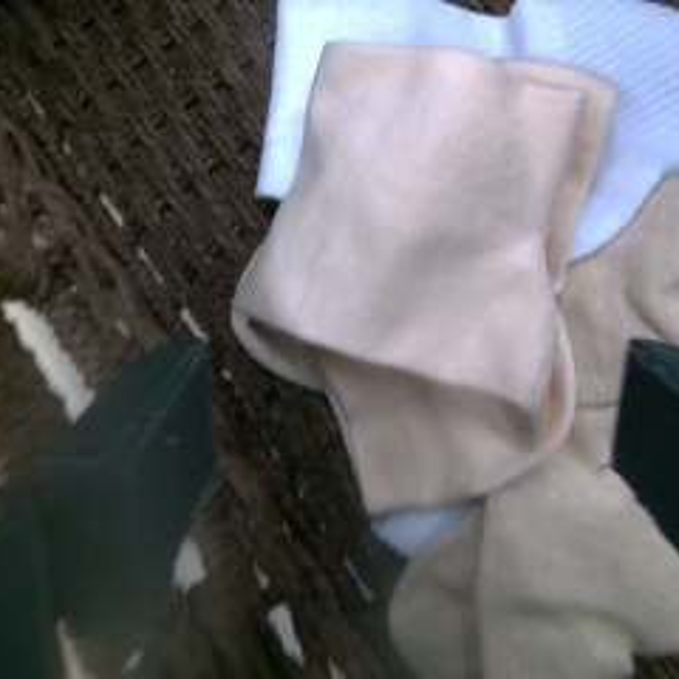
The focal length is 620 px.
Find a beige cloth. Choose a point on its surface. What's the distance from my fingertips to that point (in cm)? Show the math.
Where the fingertips would meet: at (407, 374), depth: about 11.2 cm
Beige cloth: at (394, 301), depth: about 16.0 cm
Forward = object depth - fingertip depth = 16.0 - 11.2 = 4.8 cm
Right of the fingertips: about 0.1 cm
Down from the fingertips: about -1.6 cm
Distance = sqrt(forward^2 + right^2 + down^2) = sqrt(4.8^2 + 0.1^2 + (-1.6)^2) = 5.1 cm
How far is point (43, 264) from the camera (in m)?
0.151
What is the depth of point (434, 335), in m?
0.161
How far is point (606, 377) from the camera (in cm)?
16.7
